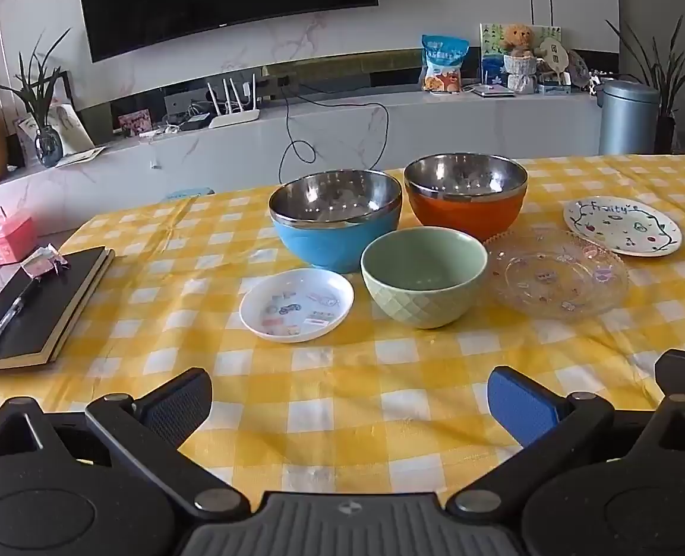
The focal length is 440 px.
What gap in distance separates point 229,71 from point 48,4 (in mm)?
980

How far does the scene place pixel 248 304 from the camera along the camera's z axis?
1.262ft

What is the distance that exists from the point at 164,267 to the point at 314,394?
0.27 metres

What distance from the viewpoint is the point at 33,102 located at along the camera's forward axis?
1.49 meters

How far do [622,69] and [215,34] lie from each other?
1.88 m

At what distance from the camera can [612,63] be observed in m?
1.64

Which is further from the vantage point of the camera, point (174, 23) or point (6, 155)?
point (6, 155)

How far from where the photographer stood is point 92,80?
1634mm

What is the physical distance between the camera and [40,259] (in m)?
0.48

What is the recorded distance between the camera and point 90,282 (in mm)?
452

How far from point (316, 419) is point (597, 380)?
199mm

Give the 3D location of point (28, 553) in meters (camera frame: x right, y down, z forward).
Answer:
(-0.039, 0.035, 0.037)

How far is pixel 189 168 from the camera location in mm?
1631

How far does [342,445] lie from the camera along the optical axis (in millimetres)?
261

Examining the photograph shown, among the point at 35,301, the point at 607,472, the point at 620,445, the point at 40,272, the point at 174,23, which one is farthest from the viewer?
the point at 174,23

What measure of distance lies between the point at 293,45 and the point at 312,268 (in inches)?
60.25

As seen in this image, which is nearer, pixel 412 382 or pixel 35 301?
pixel 412 382

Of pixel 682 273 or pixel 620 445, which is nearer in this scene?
pixel 620 445

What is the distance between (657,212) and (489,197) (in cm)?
25.7

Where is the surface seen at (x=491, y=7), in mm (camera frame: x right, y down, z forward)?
(629, -1141, 1543)

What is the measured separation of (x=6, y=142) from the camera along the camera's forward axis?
169.0 centimetres

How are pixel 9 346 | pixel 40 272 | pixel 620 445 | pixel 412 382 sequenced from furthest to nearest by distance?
pixel 40 272 → pixel 9 346 → pixel 412 382 → pixel 620 445

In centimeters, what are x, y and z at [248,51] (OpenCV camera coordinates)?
(-39.4, -93.6, 163.5)
